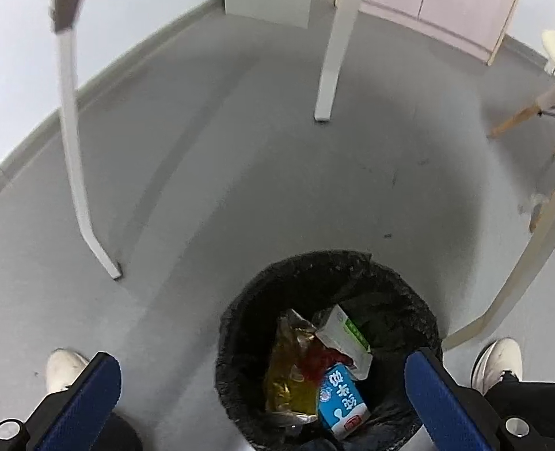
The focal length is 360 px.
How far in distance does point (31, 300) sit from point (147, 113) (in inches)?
23.68

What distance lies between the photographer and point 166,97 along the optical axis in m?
0.981

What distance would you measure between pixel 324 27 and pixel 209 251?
112.9cm

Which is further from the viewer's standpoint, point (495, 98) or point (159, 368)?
point (495, 98)

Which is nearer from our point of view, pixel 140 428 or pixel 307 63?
pixel 140 428

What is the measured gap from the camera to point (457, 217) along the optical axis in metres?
0.801

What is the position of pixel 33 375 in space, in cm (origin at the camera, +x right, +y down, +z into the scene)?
(-48.1, 28.4, 53.0)

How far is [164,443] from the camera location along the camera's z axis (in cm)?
49.5

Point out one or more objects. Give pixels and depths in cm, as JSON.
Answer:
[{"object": "black trash bin", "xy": [242, 343], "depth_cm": 38.1}, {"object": "yellow wrapper", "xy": [288, 377], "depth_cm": 43.1}]

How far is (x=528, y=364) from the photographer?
0.602 m

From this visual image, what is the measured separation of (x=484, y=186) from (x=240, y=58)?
0.873 meters

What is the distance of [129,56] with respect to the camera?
1.044 m

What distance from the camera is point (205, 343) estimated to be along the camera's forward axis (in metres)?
0.602

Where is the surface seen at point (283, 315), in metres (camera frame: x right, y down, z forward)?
(0.009, 0.123, 0.473)

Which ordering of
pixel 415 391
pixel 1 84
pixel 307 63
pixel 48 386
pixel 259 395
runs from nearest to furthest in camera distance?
pixel 415 391, pixel 259 395, pixel 48 386, pixel 1 84, pixel 307 63

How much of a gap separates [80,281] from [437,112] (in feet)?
3.662

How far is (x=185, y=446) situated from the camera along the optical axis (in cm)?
49.6

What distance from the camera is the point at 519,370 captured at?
1.719 feet
